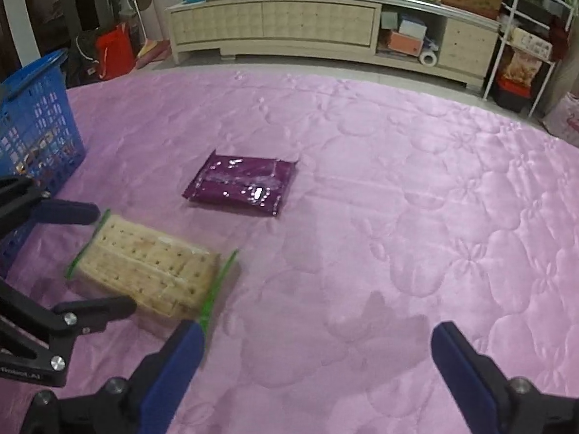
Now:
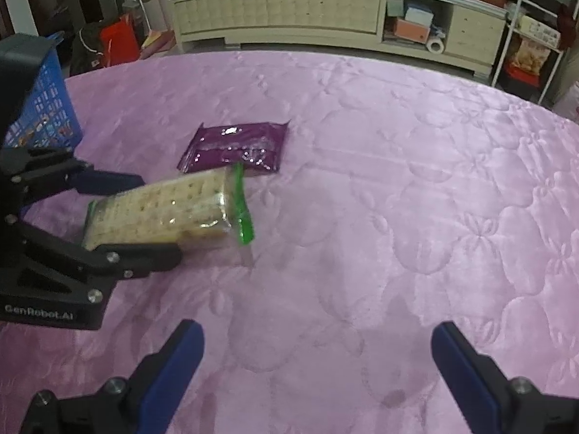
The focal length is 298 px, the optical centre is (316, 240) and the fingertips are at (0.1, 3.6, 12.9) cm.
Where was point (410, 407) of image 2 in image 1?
[406, 417]
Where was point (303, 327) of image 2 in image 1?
[311, 348]
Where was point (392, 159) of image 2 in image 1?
[389, 187]
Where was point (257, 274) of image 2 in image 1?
[266, 300]
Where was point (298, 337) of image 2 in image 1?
[307, 357]
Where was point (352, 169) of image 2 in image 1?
[352, 198]
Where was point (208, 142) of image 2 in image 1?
[216, 172]
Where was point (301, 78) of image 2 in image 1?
[301, 102]
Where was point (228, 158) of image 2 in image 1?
[233, 194]
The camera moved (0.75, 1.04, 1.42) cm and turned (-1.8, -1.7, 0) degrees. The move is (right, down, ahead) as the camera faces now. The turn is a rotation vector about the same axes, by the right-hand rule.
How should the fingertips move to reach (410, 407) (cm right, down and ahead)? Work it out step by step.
In image 1: (406, 417)
Lens distortion: too large to triangulate
Depth ≈ 11.5 cm
Right of the camera ≈ 4.3 cm
Down from the camera ≈ 7.6 cm
Offset = (right, down, depth) - fingertips = (4.3, 7.6, 11.5) - (0.1, 3.6, 12.9) = (4.2, 4.0, -1.4) cm
If I closed now, would that point be between the fingertips? no
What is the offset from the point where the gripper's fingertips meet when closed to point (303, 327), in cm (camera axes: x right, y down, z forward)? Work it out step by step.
In image 1: (311, 348)
Lens distortion: small
Corrected for the turn = (311, 348) rotated by (1.8, 1.7, 0) degrees = (320, 338)
Shift in x = 320 - 303 = 17 px
Pixels from centre = 320 - 316 = 4 px
Depth = (focal length · move right - pixels from centre · move ahead) / shift = (298 · 0.75 - 4 · 1.42) / 17 = (223.5 - 5.68) / 17 = 217.82 / 17 = 12.8 cm
Right of the camera = (x - centre x) · depth / focal length = (303 - 316) · 12.8 / 298 = -0.6 cm
Down from the camera = (y - centre y) · depth / focal length = (327 - 240) · 12.8 / 298 = 3.7 cm
Offset = (right, down, depth) - fingertips = (-0.6, 3.7, 12.8) - (0.1, 3.6, 12.9) = (-0.7, 0.1, -0.1) cm
If I closed now, would that point be between the fingertips? yes
